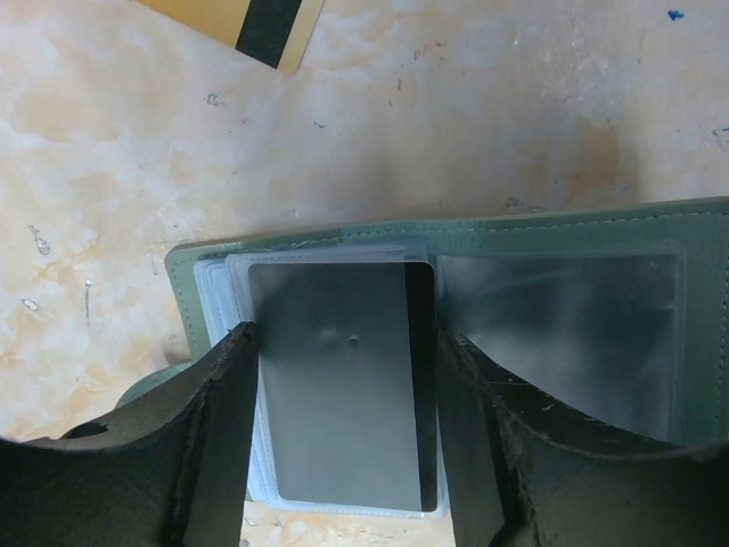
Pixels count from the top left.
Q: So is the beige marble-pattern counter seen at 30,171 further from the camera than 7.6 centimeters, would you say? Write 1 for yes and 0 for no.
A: 1
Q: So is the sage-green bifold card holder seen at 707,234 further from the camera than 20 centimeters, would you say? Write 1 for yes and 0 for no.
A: 0
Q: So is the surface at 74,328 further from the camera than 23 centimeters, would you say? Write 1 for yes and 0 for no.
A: 0
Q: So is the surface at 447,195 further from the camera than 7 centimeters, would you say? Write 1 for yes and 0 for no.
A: 1
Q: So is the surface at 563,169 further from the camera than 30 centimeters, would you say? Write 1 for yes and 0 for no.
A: 0
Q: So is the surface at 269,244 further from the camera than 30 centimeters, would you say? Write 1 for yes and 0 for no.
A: 0
